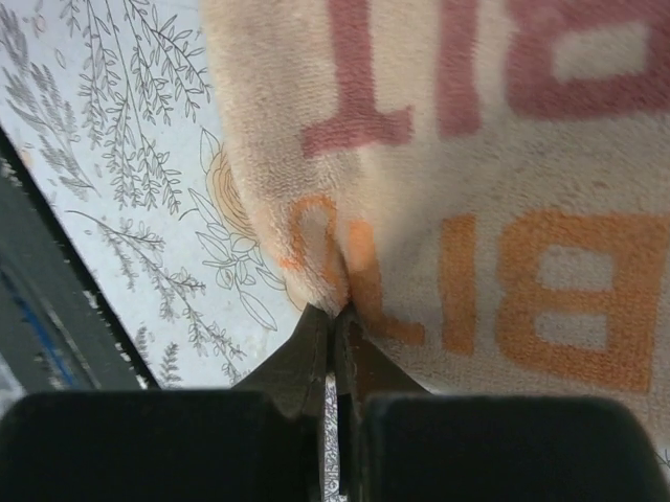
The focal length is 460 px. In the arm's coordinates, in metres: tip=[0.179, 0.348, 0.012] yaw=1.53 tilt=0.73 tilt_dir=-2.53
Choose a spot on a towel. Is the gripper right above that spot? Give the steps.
Towel: pixel (499, 154)
Going straight down, the gripper lands at: (333, 309)
Error right in the image: about 0.048 m
Error up in the image: about 0.053 m
Image right, in the arm's axes = (cos(yaw), sin(yaw)) = (cos(1.53), sin(1.53)) = (0.041, 0.999)
Image up, in the arm's axes = (-sin(yaw), cos(yaw)) = (-0.999, 0.041)
Move = error right * image right + error up * image up = 0.048 * (0.041, 0.999) + 0.053 * (-0.999, 0.041) = (-0.051, 0.050) m
New position = tip + move = (0.179, 0.348) + (-0.051, 0.050) = (0.128, 0.398) m
Length of the move = sqrt((-0.051)^2 + 0.050^2) = 0.071 m
Lined up (within 0.02 m)? 0.071 >= 0.02, so no
